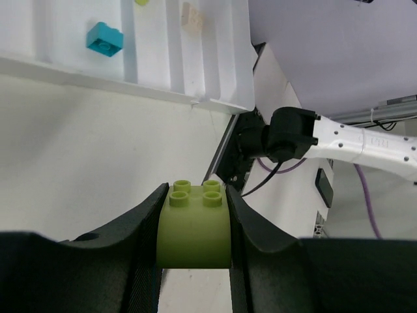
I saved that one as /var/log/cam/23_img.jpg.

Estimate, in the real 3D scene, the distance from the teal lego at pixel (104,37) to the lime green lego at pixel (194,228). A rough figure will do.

Approx. 0.27 m

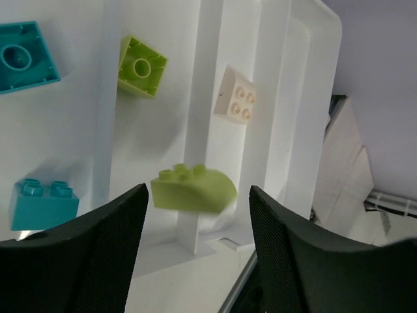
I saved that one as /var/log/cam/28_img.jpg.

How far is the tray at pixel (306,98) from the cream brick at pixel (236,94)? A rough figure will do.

Approx. 0.14 m

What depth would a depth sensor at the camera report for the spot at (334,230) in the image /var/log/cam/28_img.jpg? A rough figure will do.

Approx. 0.50 m

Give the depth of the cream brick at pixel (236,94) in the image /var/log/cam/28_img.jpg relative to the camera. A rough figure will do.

Approx. 0.24 m

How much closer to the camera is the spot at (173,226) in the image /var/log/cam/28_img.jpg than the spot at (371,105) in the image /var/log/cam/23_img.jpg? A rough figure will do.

0.44 m

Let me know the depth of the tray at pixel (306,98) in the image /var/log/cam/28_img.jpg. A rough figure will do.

Approx. 0.33 m

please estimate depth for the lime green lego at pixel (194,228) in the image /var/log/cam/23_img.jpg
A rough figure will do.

Approx. 0.11 m

